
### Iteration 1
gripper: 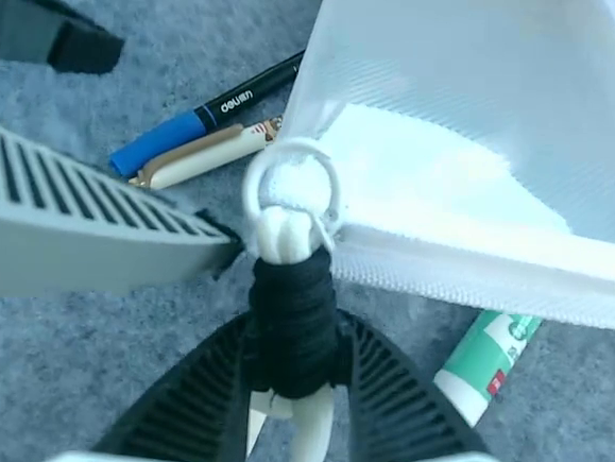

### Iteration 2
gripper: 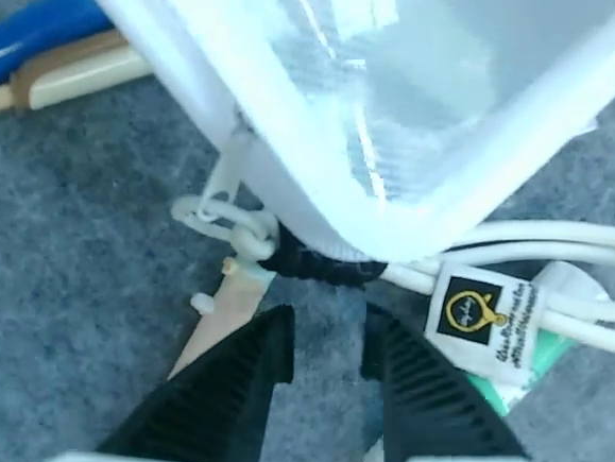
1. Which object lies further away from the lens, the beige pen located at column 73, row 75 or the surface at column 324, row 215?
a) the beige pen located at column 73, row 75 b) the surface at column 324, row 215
a) the beige pen located at column 73, row 75
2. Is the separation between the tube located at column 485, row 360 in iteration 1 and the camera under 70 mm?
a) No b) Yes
a) No
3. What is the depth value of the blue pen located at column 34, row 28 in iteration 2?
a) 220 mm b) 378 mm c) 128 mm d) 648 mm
c) 128 mm
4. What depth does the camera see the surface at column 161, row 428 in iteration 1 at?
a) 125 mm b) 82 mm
b) 82 mm
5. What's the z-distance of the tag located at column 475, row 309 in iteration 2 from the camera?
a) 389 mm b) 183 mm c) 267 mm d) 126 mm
d) 126 mm
